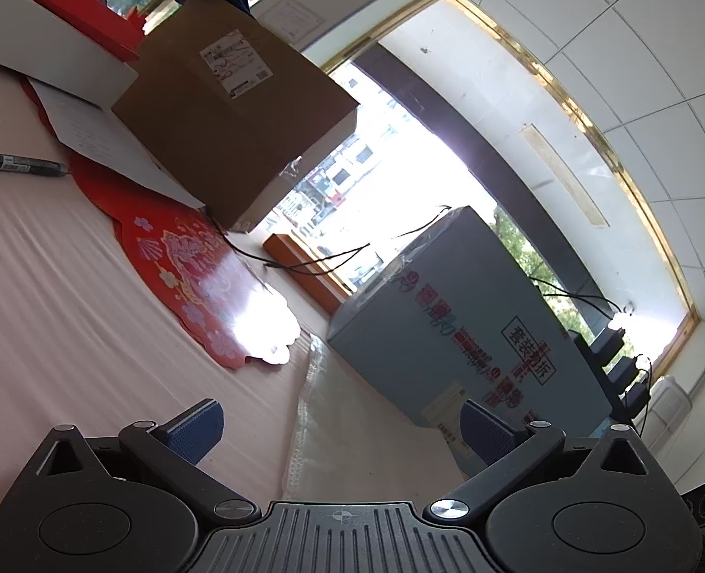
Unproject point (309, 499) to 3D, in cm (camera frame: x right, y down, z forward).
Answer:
(-2.4, 11.9, 18.1)

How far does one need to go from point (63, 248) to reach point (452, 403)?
52.6 cm

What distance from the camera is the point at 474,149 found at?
3.247 metres

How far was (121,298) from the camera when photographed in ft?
0.602

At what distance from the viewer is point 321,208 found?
11.078 ft

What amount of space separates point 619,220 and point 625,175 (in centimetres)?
56.3

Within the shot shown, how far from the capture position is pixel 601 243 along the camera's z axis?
2824 mm

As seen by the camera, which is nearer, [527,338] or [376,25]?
[527,338]

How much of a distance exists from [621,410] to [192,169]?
0.897m

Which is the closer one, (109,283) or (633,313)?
(109,283)

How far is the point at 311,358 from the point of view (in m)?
0.397

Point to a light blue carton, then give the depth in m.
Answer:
[470,338], 0.517 m

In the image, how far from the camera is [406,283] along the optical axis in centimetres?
50.3

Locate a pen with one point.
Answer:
(4, 162)

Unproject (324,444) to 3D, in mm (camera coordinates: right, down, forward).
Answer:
(-20, 117, 252)

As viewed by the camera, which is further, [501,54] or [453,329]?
[501,54]

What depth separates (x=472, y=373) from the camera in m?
0.523

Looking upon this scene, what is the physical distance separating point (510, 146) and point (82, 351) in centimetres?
356.1

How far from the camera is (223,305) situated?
11.67 inches
